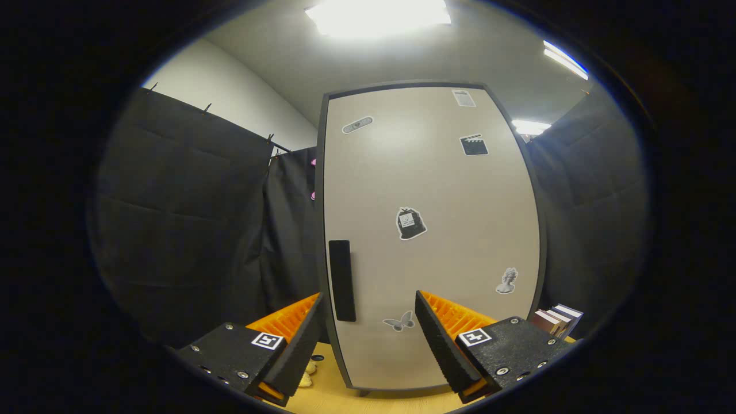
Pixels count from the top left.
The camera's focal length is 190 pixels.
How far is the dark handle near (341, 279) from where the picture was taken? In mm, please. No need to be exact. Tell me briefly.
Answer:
242 mm or so.
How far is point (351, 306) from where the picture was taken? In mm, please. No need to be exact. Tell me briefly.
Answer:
234 mm or so.
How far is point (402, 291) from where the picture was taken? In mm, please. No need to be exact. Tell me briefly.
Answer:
236 mm or so.
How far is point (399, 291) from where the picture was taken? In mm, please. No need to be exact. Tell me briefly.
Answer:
236 mm or so.
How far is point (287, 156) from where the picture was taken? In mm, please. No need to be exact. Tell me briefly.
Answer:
873 mm or so.
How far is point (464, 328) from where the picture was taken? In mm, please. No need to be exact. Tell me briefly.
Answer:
79 mm or so.
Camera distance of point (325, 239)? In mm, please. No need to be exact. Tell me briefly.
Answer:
The depth is 263 mm.
